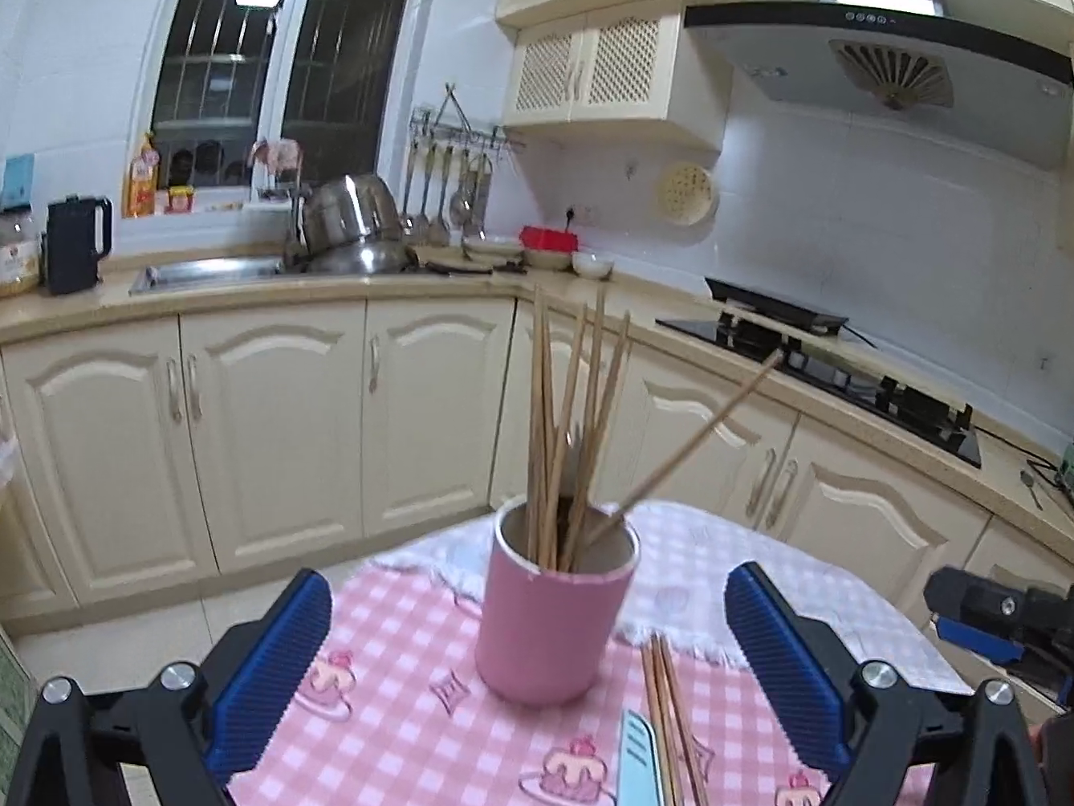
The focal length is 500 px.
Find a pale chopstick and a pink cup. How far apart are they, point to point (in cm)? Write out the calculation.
Pale chopstick: pixel (608, 524), depth ~ 28.2 cm
Pink cup: pixel (546, 625), depth ~ 24.1 cm
Gap in the image plane ~ 5.9 cm
Depth gap = 28.2 - 24.1 = 4.1 cm
Total distance = sqrt(gap in the image plane**2 + depth gap**2) = sqrt(5.9**2 + 4.1**2) = 7.2 cm
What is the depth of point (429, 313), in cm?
117.2
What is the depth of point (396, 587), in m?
0.350
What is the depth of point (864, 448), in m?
0.691
